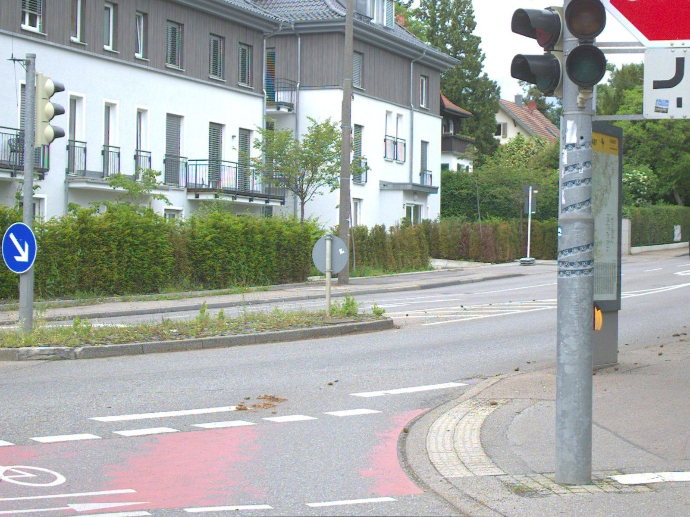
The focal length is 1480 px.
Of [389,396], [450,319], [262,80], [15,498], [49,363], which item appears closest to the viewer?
[15,498]

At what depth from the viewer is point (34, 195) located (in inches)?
1435

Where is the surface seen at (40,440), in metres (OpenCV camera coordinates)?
(-2.18, 1.30, 10.61)

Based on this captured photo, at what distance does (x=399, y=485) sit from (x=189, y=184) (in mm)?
40053

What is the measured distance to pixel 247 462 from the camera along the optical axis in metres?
10.1

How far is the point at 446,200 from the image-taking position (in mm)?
68944

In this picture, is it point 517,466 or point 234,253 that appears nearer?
point 517,466

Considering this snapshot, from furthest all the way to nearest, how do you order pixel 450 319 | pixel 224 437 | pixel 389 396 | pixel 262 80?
pixel 262 80, pixel 450 319, pixel 389 396, pixel 224 437

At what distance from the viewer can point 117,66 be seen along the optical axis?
44367 mm

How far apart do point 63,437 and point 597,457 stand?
3.90m

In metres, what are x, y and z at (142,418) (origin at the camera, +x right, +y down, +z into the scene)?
(-1.65, 1.29, 12.04)

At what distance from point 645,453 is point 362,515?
295 centimetres

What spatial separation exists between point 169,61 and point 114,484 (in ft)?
129

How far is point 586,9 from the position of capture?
28.6ft

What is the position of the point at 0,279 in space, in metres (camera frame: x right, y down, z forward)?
(-7.14, 0.44, 30.62)

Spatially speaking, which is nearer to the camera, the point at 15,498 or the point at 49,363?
the point at 15,498

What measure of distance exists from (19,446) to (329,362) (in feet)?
22.6

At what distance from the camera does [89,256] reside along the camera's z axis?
107 feet

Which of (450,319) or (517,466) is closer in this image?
(517,466)

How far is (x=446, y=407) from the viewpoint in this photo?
13.1m

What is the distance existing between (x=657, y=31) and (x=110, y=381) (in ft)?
25.2

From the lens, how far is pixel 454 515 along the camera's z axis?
325 inches

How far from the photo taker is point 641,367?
15749 millimetres
